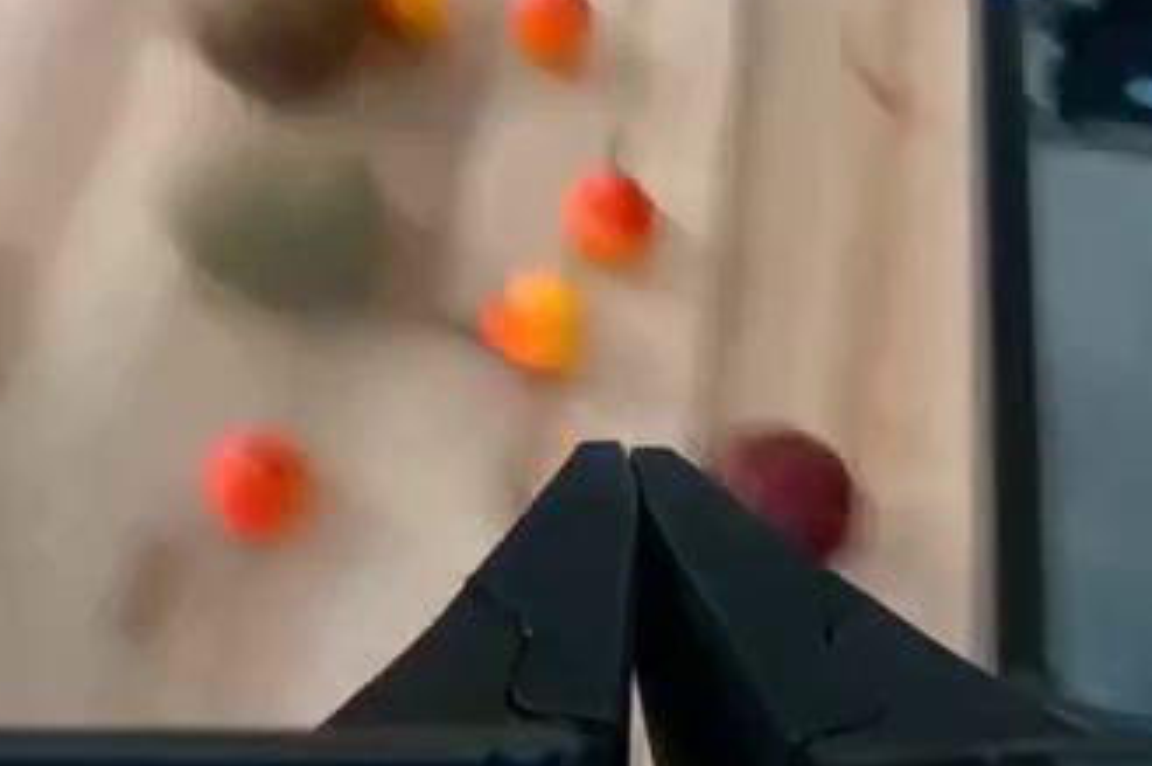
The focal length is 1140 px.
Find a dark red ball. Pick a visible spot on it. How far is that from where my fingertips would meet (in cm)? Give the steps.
Where the fingertips would meet: pixel (617, 511), depth ≈ 11.0 cm
Dark red ball: pixel (796, 487), depth ≈ 32.2 cm
Forward = object depth - fingertip depth = 32.2 - 11.0 = 21.2 cm
Right of the fingertips ≈ 7.1 cm
Down from the fingertips ≈ 3.1 cm
Total distance = √(forward² + right² + down²) = √(21.2² + 7.1² + 3.1²) = 22.6 cm
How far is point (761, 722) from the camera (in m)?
0.06
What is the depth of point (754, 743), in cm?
6.3
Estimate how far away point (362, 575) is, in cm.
34.9
